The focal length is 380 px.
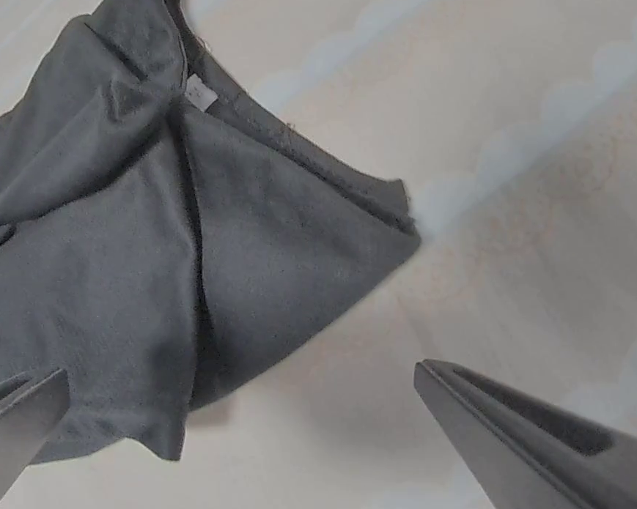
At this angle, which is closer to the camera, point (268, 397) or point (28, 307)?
point (268, 397)

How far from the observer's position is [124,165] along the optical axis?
14.2 cm

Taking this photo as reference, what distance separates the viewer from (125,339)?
0.417ft

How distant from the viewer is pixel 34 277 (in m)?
0.147

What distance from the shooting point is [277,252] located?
0.129m

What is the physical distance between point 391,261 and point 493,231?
33mm

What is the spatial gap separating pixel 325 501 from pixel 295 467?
0.014 metres

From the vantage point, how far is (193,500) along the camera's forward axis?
0.120 metres

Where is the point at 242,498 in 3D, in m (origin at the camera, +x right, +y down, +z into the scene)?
(-0.021, 0.082, 0.117)

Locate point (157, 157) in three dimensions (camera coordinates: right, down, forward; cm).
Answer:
(-6.3, -3.8, 13.8)

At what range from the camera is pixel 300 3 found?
0.151 m

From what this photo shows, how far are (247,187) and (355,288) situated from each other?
53 mm

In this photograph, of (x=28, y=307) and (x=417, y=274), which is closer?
(x=417, y=274)

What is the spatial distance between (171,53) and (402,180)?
12.3 centimetres

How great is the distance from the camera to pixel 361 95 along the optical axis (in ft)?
0.449

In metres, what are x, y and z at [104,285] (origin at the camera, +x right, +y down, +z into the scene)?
(-0.084, 0.015, 0.137)

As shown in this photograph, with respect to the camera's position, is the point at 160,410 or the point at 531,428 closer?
the point at 531,428

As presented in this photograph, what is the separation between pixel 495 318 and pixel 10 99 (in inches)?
12.18

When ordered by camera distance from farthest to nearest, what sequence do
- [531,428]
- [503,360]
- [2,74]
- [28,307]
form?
[2,74] → [28,307] → [503,360] → [531,428]

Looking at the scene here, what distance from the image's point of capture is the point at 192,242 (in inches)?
5.17

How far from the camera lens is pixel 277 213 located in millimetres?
132

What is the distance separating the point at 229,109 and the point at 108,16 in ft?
0.316

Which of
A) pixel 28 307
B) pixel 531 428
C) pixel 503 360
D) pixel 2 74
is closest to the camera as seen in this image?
pixel 531 428
